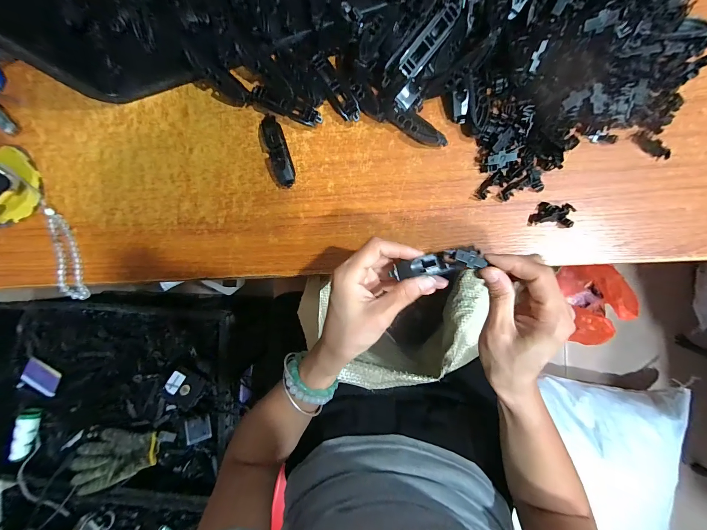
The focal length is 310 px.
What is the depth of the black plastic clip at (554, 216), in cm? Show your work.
Edge pixels: (527, 219), (574, 223)
Real size ≈ 4.6 cm
Size in the image = √((574 - 527)² + (223 - 219)²) = 47 px
Depth = focal length · real size / size in the image = 310 · 4.6 / 47 = 30.3 cm
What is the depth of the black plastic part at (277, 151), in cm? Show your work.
Edge pixels: (266, 114), (289, 188)
Real size ≈ 8.4 cm
Size in the image = √((289 - 266)² + (188 - 114)²) = 77 px
Depth = focal length · real size / size in the image = 310 · 8.4 / 77 = 33.8 cm
